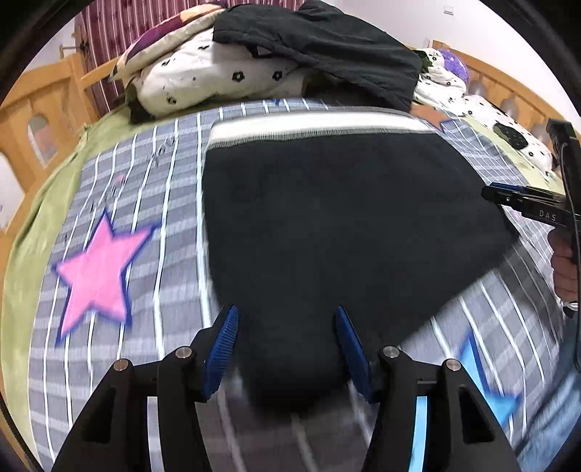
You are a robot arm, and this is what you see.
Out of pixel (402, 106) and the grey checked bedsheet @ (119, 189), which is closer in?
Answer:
The grey checked bedsheet @ (119, 189) is closer.
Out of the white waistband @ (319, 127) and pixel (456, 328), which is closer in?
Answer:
Pixel (456, 328) is closer.
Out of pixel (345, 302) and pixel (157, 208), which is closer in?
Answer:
Pixel (345, 302) is closer.
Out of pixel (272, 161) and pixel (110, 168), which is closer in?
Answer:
Pixel (272, 161) is closer.
